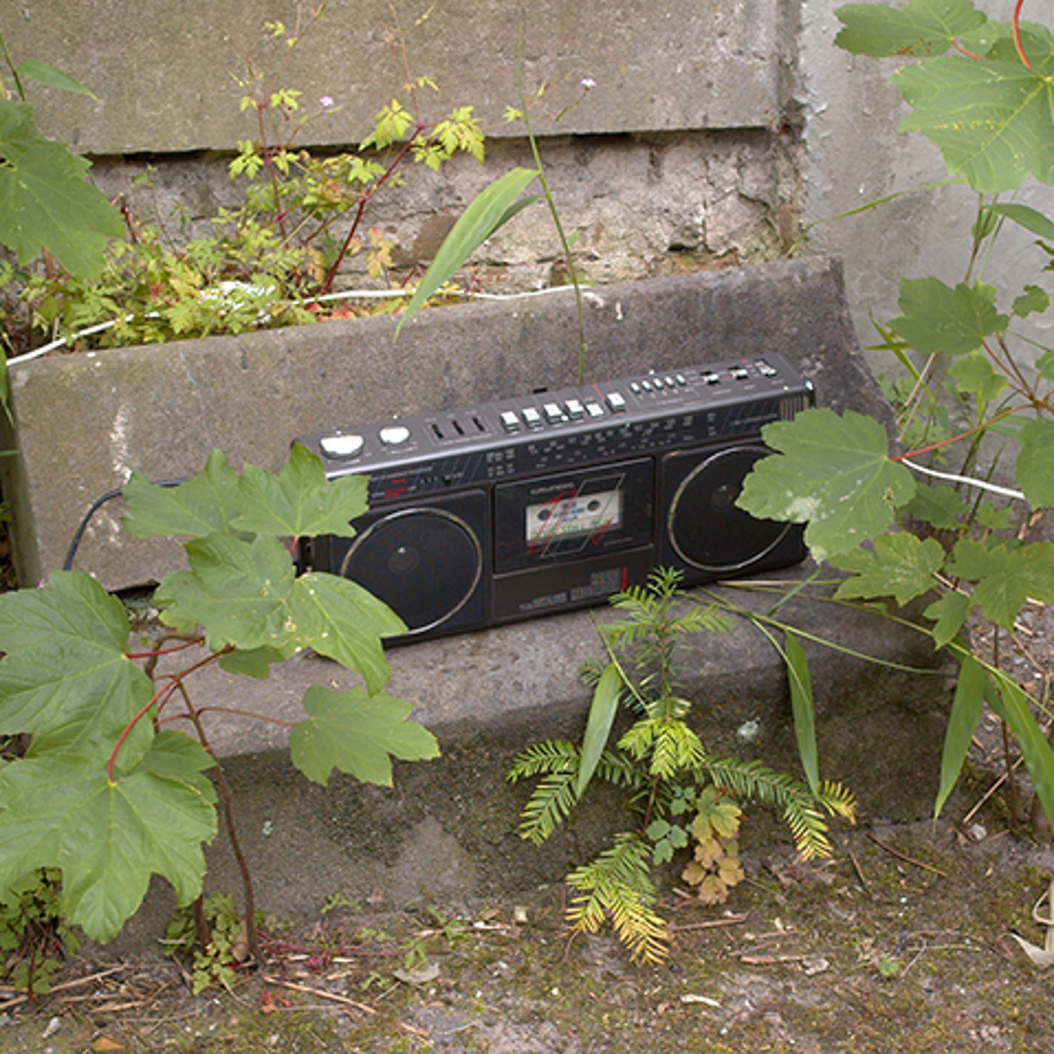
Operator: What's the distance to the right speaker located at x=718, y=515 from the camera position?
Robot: 52.4 inches
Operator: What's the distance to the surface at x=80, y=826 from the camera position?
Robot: 35.8 inches
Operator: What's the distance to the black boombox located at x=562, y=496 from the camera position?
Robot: 50.1 inches
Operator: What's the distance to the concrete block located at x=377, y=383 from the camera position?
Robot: 54.0 inches
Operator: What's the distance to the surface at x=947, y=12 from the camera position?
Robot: 45.5 inches
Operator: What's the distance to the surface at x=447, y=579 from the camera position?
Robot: 49.9 inches
